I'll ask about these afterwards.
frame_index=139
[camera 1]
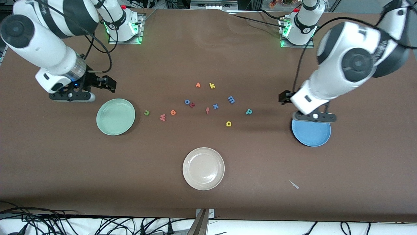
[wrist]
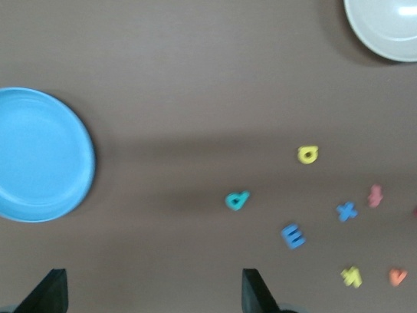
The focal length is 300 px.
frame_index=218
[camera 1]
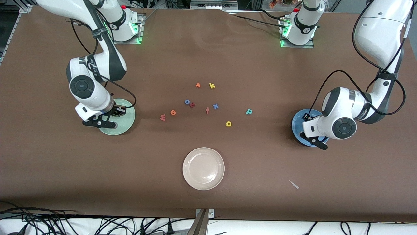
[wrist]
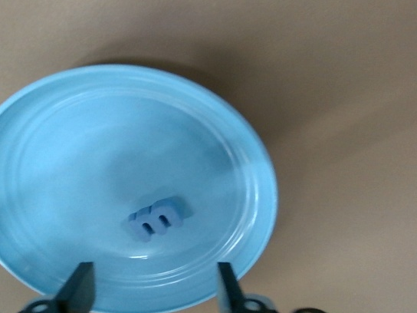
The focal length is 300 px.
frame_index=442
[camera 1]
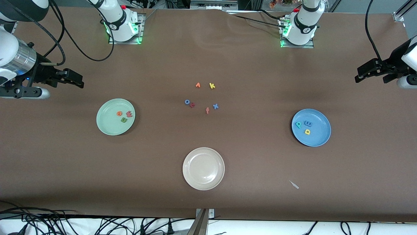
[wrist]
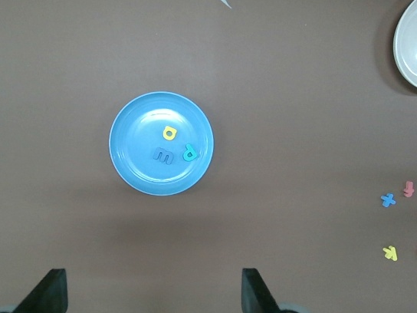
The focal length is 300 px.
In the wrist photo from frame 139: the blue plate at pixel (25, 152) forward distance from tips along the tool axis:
0.279 m
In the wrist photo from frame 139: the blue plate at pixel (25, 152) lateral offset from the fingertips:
left: 0.211 m
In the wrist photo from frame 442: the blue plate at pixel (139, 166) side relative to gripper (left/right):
left
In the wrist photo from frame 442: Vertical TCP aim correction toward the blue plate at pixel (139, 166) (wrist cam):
up
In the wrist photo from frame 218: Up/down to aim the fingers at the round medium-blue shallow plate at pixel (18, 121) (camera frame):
up
